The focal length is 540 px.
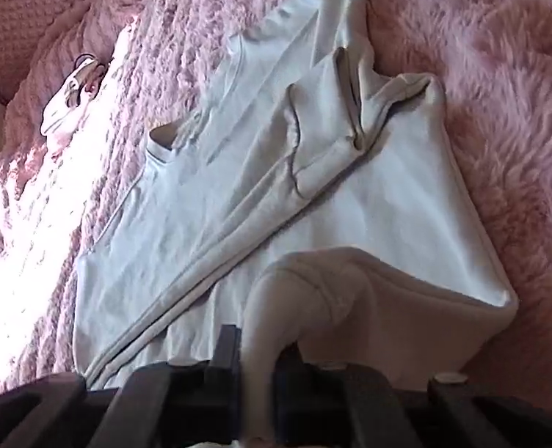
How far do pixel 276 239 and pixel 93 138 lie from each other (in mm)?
924

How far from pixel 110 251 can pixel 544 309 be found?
551mm

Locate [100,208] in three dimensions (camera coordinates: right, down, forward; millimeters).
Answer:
(-270, -23, 824)

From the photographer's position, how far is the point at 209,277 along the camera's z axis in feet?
1.404

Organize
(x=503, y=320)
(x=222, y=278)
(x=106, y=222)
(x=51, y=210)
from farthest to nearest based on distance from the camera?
(x=51, y=210) → (x=106, y=222) → (x=222, y=278) → (x=503, y=320)

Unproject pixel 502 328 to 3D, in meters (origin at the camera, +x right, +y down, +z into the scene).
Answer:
(0.090, 0.042, 0.204)

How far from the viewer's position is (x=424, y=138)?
0.286 m

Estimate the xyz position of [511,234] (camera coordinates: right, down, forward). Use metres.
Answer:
(0.104, 0.005, 0.228)

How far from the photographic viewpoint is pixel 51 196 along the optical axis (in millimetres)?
1254

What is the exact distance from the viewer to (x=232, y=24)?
68.2 centimetres

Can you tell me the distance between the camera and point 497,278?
22.0cm

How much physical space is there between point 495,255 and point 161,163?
0.507 meters

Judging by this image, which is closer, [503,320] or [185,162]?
[503,320]

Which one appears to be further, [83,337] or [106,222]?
[106,222]

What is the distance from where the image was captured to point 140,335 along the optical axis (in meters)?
0.489

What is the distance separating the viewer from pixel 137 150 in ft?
2.589

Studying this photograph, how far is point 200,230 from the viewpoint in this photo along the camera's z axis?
0.493 metres

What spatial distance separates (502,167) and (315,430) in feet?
0.634

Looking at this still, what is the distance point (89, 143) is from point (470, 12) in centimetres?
104.9

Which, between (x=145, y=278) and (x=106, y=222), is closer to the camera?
(x=145, y=278)

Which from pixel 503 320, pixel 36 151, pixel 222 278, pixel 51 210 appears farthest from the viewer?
pixel 36 151

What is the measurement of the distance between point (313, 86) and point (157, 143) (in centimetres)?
34.0

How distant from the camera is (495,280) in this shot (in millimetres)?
219
